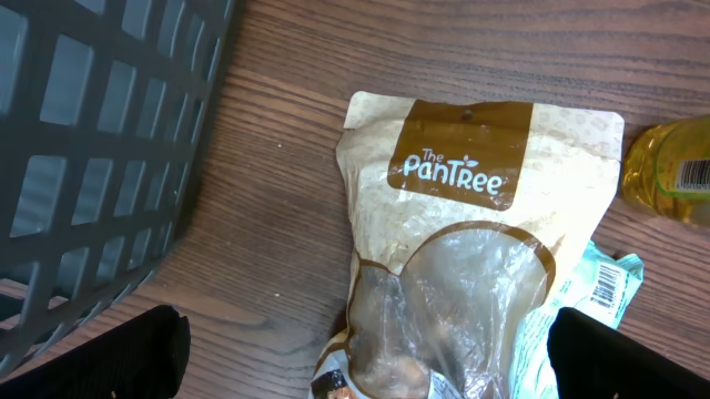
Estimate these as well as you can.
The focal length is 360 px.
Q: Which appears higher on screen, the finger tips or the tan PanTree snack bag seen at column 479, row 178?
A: In the 2D image, the tan PanTree snack bag seen at column 479, row 178 appears higher than the finger tips.
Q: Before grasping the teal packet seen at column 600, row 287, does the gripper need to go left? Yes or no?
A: no
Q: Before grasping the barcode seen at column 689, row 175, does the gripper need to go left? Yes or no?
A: no
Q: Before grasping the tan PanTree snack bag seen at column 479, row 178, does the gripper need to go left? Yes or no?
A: no
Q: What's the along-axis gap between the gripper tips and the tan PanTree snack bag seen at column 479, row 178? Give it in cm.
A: Roughly 10.9 centimeters.
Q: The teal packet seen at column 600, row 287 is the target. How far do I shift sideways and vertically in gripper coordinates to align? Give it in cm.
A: Move 14.7 centimeters right and 6.9 centimeters down.
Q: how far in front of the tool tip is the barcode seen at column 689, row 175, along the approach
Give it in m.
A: That'd be 0.101 meters.
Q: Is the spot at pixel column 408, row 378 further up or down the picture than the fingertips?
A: In the picture, the spot at pixel column 408, row 378 appears further down.
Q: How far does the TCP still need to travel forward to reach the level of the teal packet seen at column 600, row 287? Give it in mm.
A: Something like 99 millimeters.
